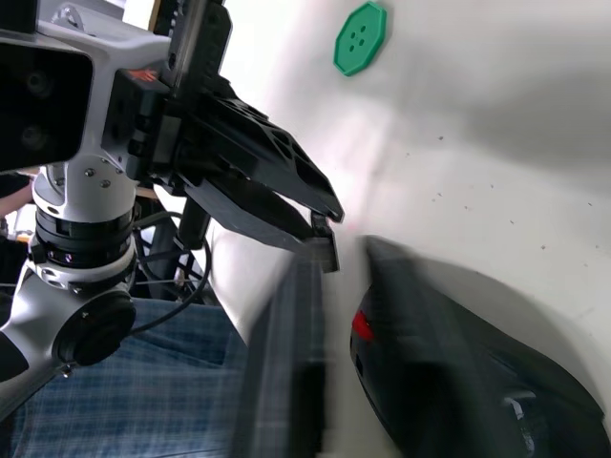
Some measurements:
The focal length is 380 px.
When you look at this picture and think about how far things are from the camera, which would you say is nearer, the spot at [97, 343] or the spot at [459, 160]?
The spot at [459, 160]

please estimate depth for the spot at [169, 426]
655mm

How far away does the green disc at [362, 35] sit from the point where this was shot?
244mm

Which is further into the scene, the spot at [418, 130] or the spot at [131, 236]?
The spot at [131, 236]

depth of the spot at [29, 377]
277mm

What is the distance between the camera and the spot at [458, 148]?
182mm

Roughly how far is the green disc at [362, 35] from the spot at [418, 130] in the actual scene?
86mm

